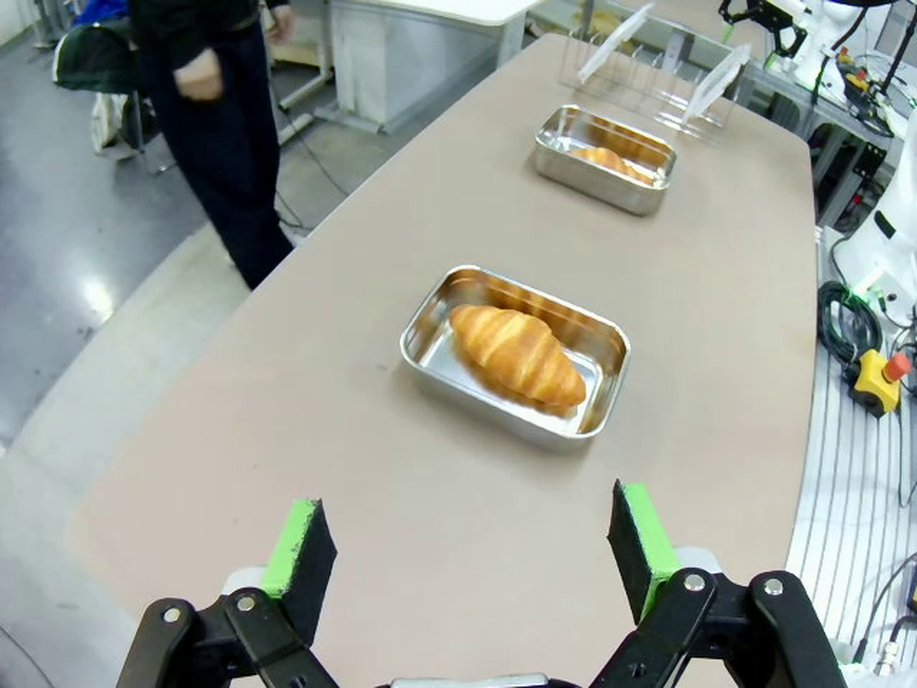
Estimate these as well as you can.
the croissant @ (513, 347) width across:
2.7 in
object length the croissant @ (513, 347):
5.7 in
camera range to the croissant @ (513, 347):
17.9 in
